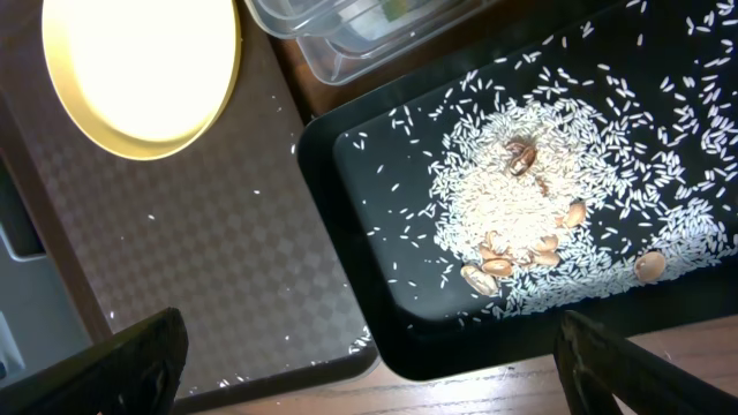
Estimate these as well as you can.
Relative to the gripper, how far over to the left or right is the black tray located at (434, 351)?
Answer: Right: 4.9 centimetres.
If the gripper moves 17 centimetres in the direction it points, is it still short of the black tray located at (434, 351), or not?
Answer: No.
